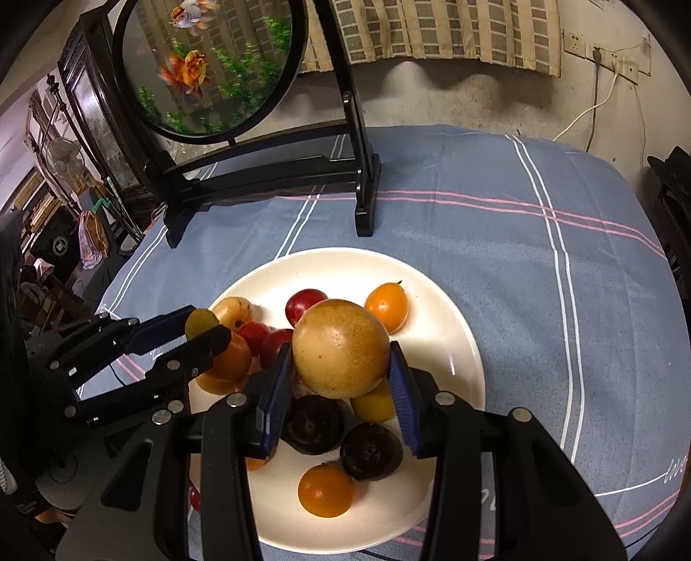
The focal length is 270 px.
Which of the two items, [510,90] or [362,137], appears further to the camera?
[510,90]

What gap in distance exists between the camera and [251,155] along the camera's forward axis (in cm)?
49.9

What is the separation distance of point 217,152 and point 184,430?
364 millimetres

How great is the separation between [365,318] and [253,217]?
0.308 m

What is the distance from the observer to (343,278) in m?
0.243

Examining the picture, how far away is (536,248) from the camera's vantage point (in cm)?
21.3

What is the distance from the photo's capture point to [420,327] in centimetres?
19.9

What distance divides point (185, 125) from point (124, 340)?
1.048 ft

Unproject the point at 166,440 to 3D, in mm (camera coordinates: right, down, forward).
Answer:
(-49, 44, 52)

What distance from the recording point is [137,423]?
7.2cm

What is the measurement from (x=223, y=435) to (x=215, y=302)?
0.692ft

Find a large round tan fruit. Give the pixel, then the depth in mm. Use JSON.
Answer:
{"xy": [341, 348], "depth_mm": 101}

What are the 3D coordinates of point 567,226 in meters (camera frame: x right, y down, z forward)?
(0.251, -0.061, 0.211)

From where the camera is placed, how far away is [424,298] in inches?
7.93

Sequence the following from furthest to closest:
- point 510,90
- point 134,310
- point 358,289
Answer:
point 510,90 > point 134,310 > point 358,289

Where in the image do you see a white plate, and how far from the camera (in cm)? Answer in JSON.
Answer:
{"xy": [449, 311], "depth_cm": 18.4}

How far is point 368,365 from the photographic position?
102 millimetres

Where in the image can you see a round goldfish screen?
(207,65)

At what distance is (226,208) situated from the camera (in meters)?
0.399

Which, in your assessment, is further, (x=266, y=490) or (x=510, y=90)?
(x=510, y=90)
